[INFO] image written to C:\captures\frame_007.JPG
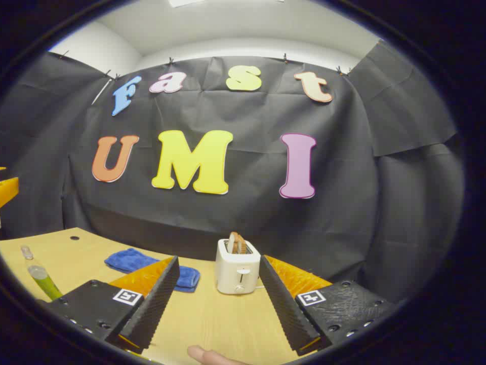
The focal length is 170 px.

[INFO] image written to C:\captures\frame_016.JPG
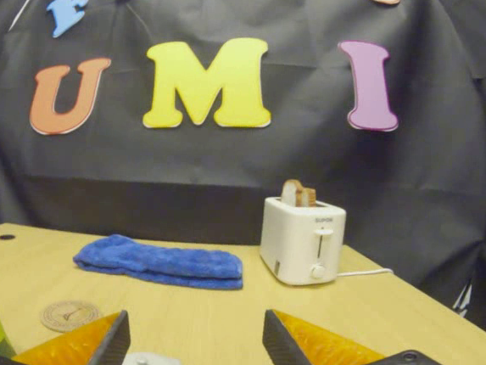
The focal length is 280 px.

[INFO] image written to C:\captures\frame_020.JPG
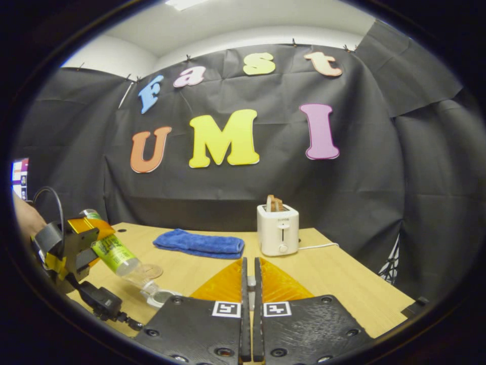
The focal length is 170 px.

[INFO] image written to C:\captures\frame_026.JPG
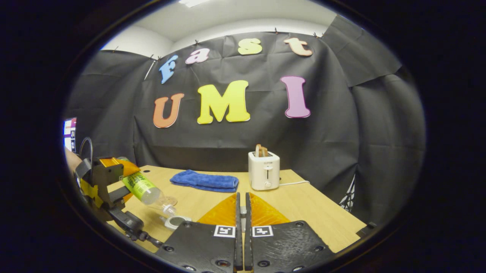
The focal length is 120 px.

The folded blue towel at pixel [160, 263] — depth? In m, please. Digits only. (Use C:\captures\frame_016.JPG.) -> 0.48
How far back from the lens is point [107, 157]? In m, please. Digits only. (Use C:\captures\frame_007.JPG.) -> 0.65
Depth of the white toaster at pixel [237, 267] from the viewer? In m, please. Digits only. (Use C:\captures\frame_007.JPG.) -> 0.39
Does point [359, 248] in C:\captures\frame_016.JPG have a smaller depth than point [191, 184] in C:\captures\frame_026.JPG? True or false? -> False
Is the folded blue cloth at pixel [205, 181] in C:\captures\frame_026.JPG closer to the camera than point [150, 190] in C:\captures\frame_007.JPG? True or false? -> True
